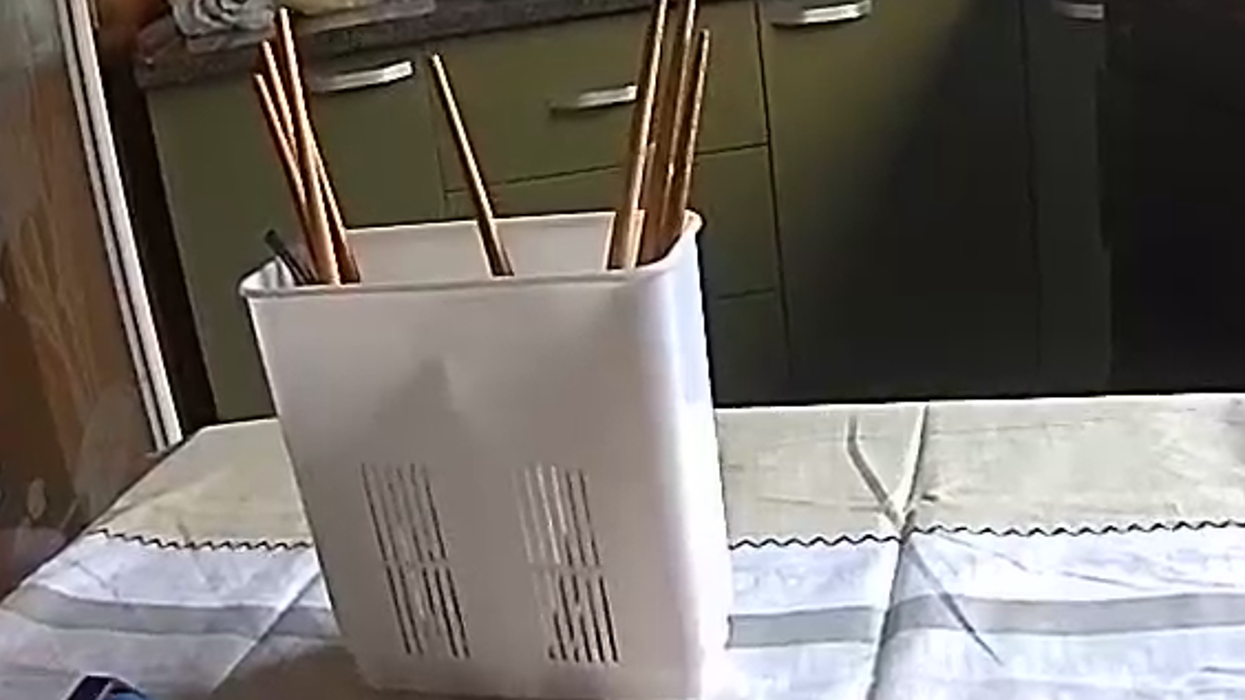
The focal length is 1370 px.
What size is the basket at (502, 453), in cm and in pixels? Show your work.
True size ≈ 16.5 cm
Edge pixels: (465, 221), (511, 695)
Size in pixels = √((511 − 465)² + (695 − 221)²) = 476 px
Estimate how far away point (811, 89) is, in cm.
193.8
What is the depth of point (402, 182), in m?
1.89
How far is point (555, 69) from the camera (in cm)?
186.9
